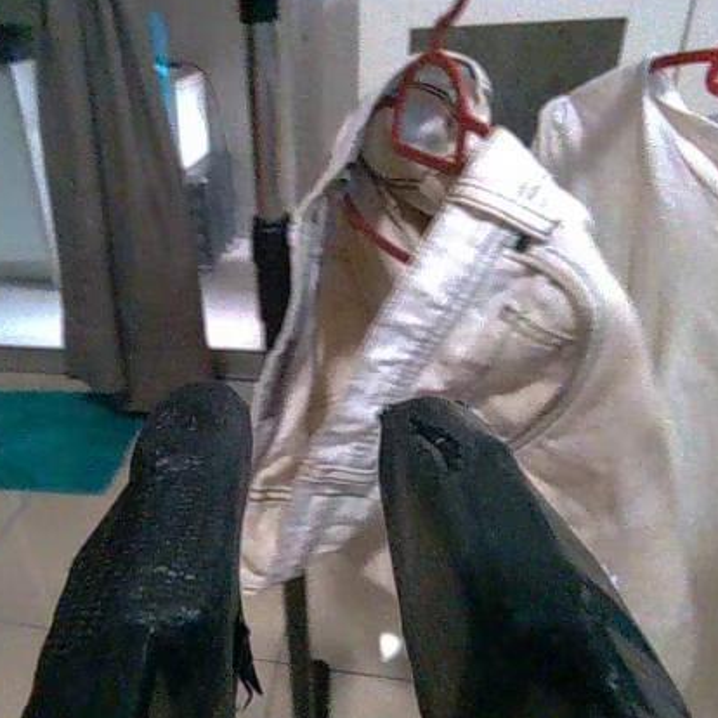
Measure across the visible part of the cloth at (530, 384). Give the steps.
True size ≈ 21.6 cm
Opposite edges: (282, 336), (665, 410)
Apparent size = √((665 − 282)² + (410 − 336)²) = 390 px
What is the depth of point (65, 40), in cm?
109.1
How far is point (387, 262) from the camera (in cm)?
44.4
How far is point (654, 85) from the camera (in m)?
0.42
